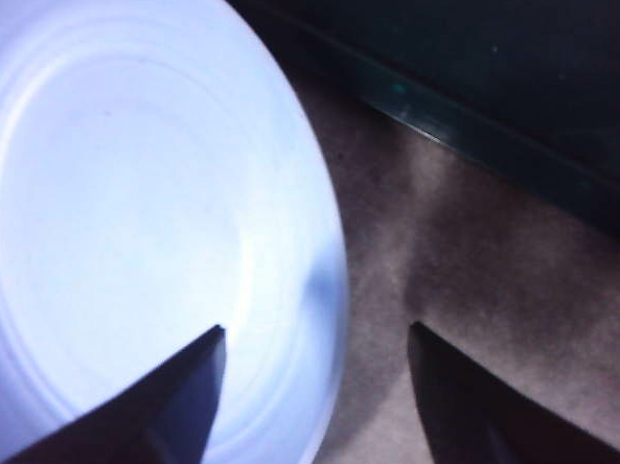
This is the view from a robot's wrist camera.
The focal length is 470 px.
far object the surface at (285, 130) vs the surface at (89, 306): the surface at (89, 306)
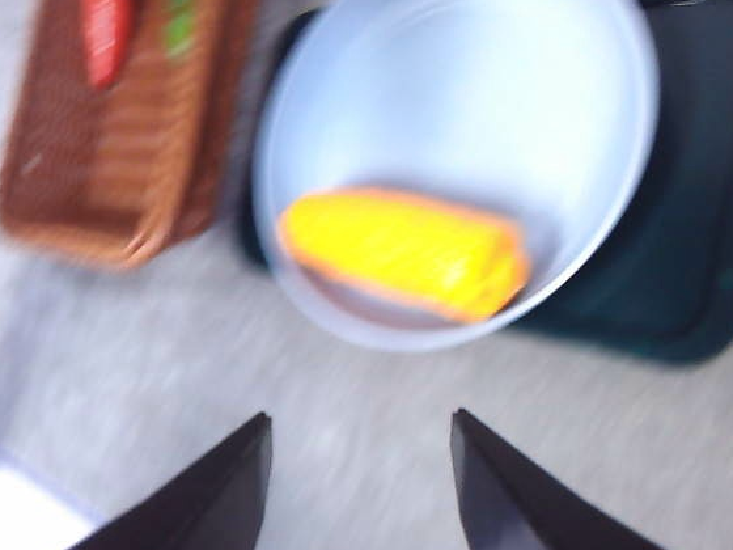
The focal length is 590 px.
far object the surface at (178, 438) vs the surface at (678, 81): the surface at (178, 438)
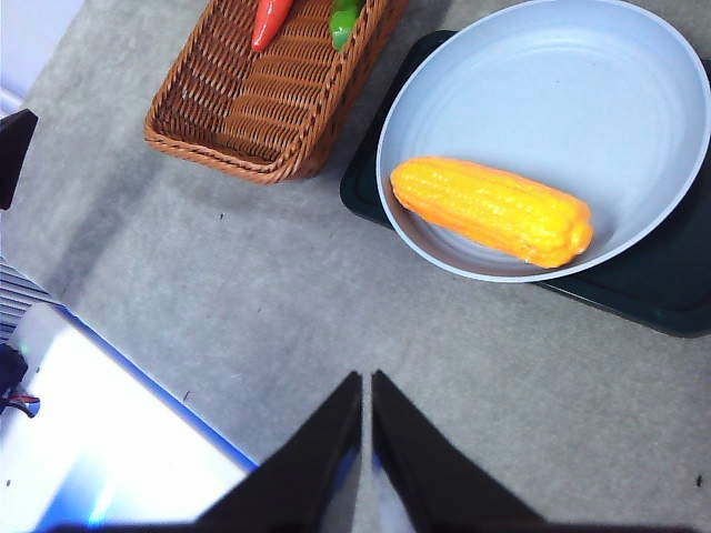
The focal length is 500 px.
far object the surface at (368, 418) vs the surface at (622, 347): the surface at (368, 418)
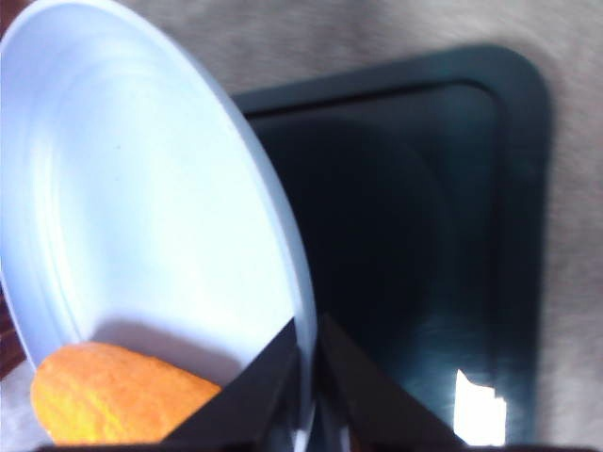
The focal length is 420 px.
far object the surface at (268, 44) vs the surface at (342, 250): the surface at (268, 44)
